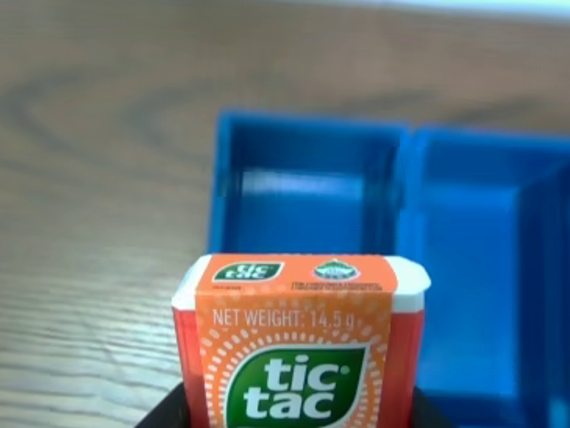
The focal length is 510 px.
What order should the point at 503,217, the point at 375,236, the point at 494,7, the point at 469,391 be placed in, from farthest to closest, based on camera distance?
the point at 494,7 → the point at 503,217 → the point at 469,391 → the point at 375,236

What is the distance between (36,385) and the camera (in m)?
0.306

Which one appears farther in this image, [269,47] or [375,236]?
[269,47]

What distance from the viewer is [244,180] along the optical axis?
0.329 metres

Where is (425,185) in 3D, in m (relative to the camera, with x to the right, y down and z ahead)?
(0.093, -0.019, 0.334)

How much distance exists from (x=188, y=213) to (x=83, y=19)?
0.513ft

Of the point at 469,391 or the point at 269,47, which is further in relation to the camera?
the point at 269,47

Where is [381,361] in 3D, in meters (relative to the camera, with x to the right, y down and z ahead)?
(0.013, 0.020, 0.069)

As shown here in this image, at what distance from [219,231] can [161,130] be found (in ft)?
0.416

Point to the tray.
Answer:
(505, 214)

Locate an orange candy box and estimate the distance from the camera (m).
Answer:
[303, 356], 0.069 m

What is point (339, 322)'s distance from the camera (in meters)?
0.068

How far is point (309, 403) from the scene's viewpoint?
0.071 metres

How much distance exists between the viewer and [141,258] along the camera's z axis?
1.061 ft

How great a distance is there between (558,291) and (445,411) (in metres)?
0.096

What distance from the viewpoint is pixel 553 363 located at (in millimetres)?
270

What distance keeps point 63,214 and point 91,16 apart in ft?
0.460

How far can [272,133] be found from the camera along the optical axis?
26.5 centimetres

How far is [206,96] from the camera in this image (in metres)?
0.346
